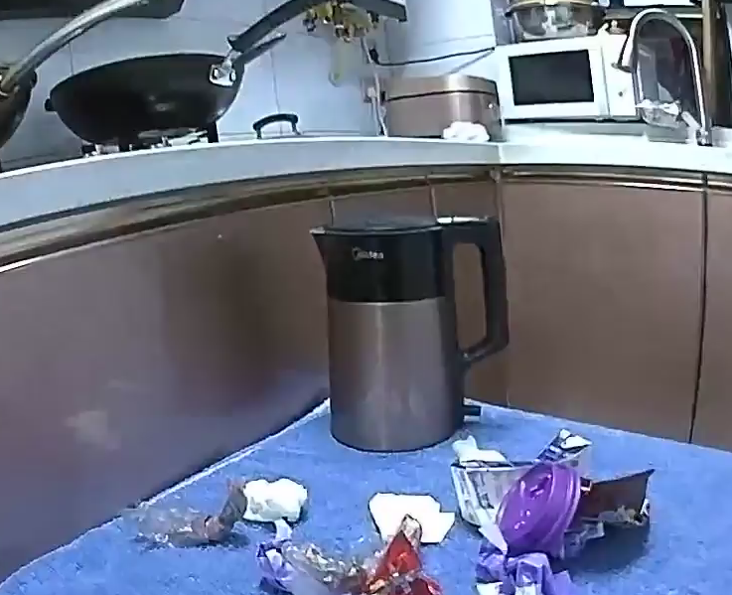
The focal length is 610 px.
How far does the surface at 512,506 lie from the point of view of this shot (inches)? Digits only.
17.6
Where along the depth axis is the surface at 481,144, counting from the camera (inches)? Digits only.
47.8
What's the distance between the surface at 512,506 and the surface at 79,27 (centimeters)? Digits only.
63.2
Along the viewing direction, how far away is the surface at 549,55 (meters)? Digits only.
1.664
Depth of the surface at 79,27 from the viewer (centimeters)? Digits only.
56.4
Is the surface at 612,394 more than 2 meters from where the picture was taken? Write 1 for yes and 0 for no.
0
